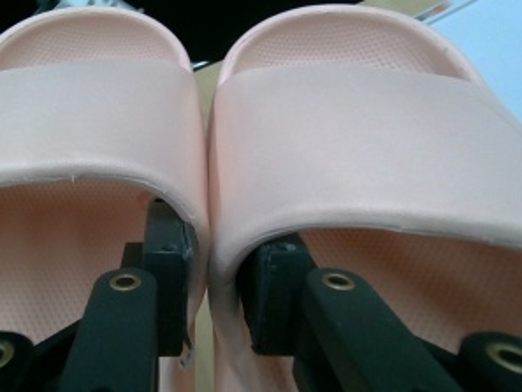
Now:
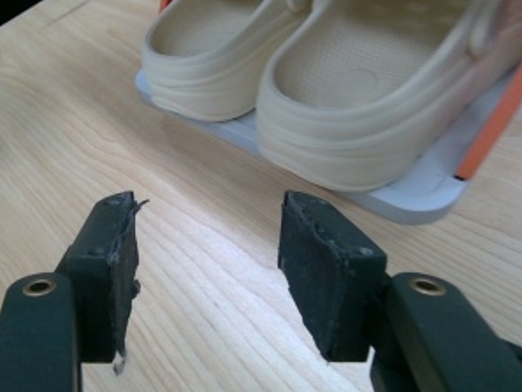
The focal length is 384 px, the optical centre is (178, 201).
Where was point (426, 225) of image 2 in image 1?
out of view
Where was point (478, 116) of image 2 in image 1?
out of view
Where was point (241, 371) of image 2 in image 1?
out of view
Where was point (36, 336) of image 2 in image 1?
on the gripper
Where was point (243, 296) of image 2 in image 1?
out of view
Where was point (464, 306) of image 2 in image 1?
on the gripper
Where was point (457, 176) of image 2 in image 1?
out of view
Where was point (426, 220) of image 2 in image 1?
out of view
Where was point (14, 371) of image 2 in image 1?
on the gripper
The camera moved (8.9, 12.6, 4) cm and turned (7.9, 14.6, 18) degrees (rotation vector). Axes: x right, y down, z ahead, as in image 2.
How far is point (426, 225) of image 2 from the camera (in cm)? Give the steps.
Same point in image 1: out of view, so can't triangulate
Estimated depth ~ 19.3 cm
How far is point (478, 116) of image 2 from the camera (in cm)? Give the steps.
Same point in image 1: out of view, so can't triangulate
Estimated depth ~ 21.0 cm
